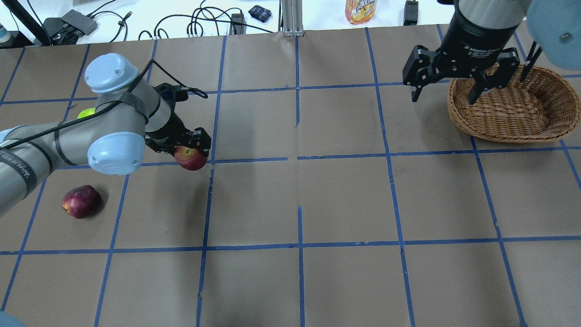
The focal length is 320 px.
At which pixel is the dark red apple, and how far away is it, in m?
(82, 202), 0.795 m
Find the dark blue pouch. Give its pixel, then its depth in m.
(263, 14), 1.204 m
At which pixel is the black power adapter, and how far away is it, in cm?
(238, 24), 118.4 cm
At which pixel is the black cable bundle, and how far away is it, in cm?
(233, 16), 121.1 cm
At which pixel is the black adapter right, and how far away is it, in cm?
(411, 8), 116.6 cm
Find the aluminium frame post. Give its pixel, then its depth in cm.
(292, 10), 97.2 cm
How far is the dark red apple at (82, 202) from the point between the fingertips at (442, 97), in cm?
84.8
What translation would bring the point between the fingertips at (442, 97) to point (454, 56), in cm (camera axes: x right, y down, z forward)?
-3.9, -3.2, -11.5
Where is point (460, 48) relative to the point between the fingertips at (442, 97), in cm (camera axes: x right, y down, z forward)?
-3.8, -3.7, -13.0
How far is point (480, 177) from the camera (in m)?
0.833
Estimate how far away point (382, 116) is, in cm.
92.4
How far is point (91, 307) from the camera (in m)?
0.748
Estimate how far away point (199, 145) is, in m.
0.748
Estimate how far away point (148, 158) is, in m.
0.909
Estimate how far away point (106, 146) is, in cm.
47.1
